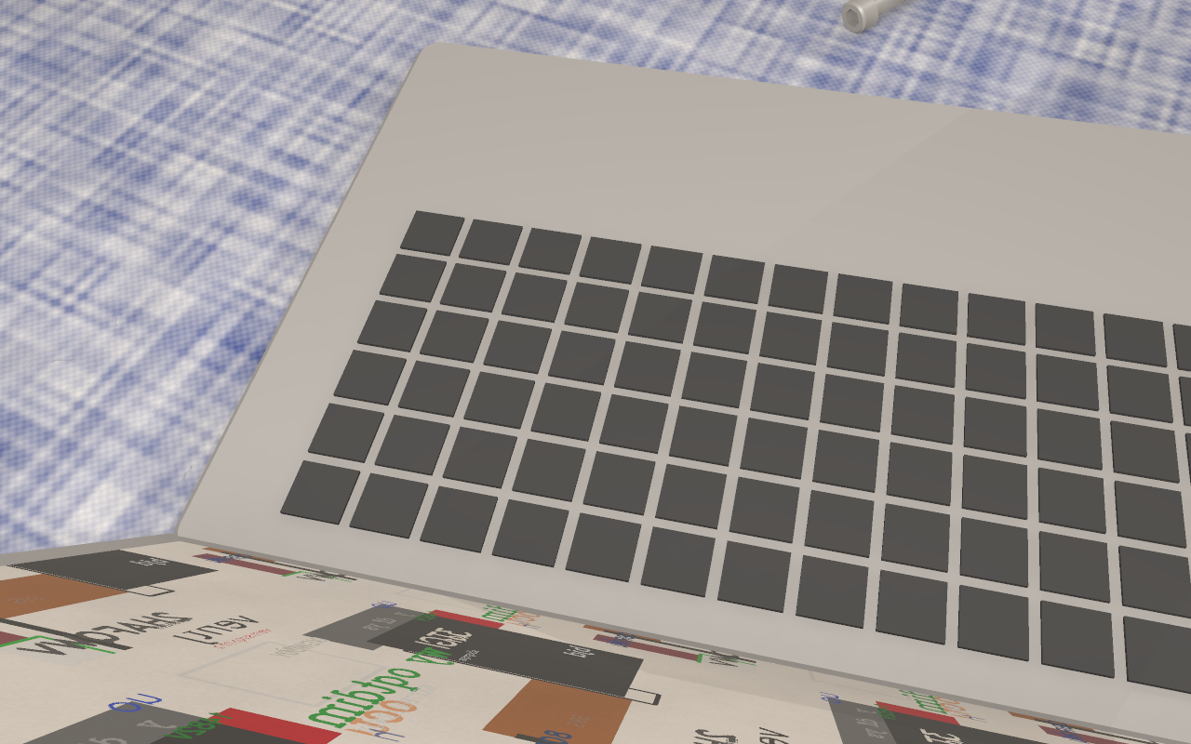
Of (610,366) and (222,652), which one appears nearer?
(222,652)

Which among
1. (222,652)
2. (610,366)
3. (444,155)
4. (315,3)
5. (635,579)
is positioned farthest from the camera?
(315,3)

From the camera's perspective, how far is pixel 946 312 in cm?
31.1

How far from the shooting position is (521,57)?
387 millimetres

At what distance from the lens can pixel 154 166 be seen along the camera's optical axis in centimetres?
37.5

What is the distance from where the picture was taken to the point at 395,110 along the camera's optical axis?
14.61 inches

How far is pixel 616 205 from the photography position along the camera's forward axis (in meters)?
0.341

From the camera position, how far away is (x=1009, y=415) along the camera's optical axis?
28.9 cm

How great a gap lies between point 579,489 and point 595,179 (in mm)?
116

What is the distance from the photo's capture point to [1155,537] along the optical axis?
0.267 m

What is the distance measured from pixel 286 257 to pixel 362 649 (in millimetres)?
193

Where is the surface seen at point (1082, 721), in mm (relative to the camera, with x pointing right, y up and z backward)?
(110, -79, -241)

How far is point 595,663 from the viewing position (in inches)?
8.20

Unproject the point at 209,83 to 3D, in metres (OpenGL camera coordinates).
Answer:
(-0.144, 0.108, -0.401)

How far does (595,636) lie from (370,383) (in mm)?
106

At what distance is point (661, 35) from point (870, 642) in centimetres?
25.3

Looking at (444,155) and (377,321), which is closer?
(377,321)

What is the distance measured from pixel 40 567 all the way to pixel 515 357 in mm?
136

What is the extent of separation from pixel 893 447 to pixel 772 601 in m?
0.056

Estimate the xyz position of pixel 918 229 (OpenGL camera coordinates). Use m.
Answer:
(0.100, 0.044, -0.332)

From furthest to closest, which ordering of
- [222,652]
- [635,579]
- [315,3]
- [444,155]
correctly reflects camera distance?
[315,3] → [444,155] → [635,579] → [222,652]

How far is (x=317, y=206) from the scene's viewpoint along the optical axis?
36.1 cm

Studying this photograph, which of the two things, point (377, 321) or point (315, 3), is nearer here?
point (377, 321)
